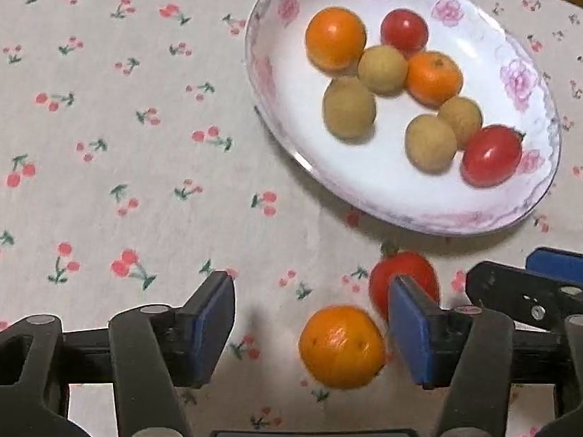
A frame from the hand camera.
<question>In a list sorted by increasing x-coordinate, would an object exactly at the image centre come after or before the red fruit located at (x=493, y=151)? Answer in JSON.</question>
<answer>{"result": "before"}</answer>
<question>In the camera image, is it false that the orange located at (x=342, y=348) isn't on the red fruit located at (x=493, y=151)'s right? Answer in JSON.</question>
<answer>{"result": "no"}</answer>
